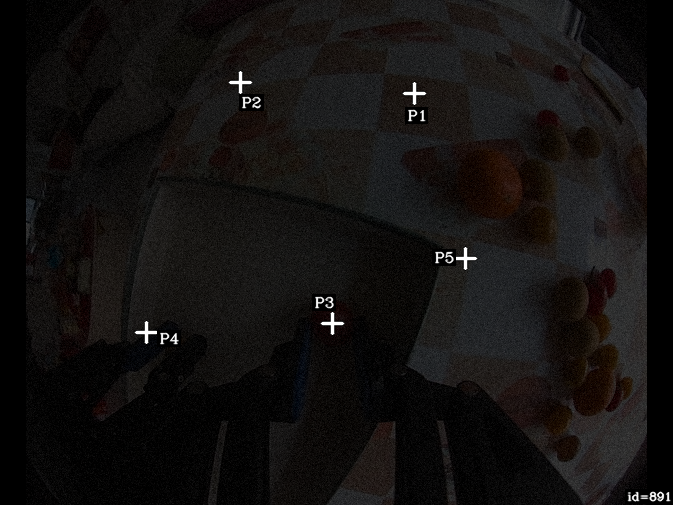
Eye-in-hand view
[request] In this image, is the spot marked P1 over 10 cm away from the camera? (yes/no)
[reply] yes
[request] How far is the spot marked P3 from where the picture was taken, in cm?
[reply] 11.0 cm
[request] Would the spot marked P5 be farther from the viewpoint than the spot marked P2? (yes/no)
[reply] no
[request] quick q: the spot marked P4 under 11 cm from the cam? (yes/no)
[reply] no
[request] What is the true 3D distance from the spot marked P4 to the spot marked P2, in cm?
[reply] 26.3 cm
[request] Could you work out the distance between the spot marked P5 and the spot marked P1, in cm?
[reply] 12.2 cm
